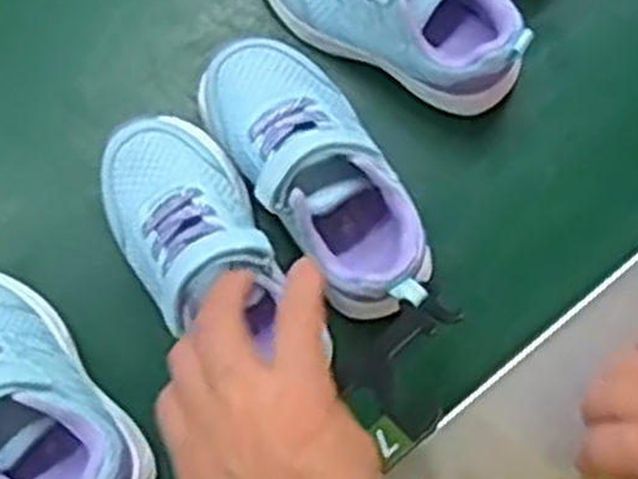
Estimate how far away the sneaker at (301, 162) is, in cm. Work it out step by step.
Edge pixels: (230, 45), (414, 306)
True size across the line of sight ≈ 16.5 cm
Size in pixels = sqrt((414 - 230)^2 + (306 - 45)^2) = 319 px
Focal length ≈ 940 px
Distance = focal length * true size / size in pixels = 940 * 16.5 / 319 = 48.6 cm
